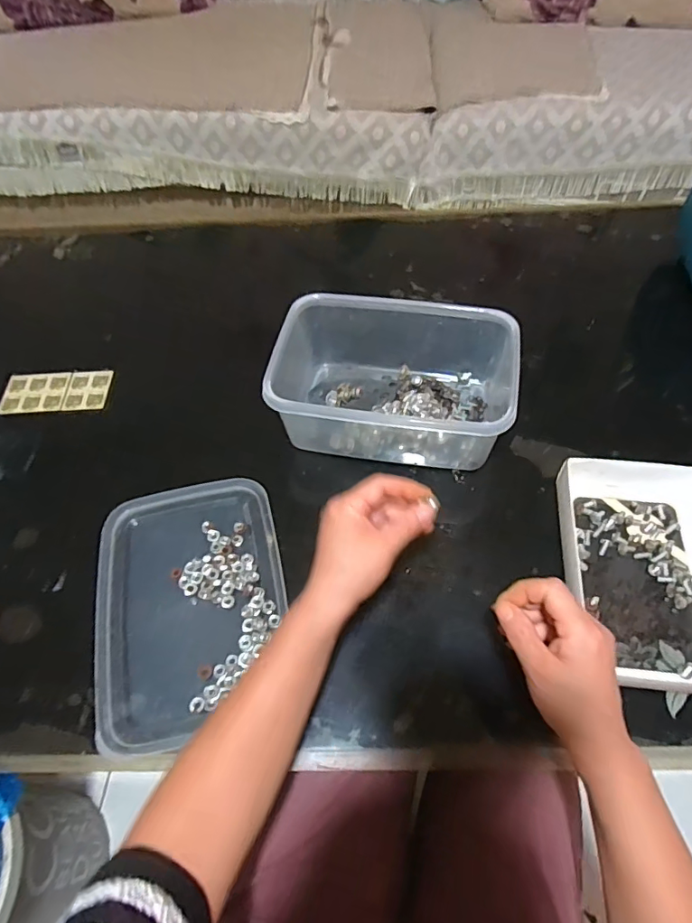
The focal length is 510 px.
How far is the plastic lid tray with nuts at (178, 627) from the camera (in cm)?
46.6
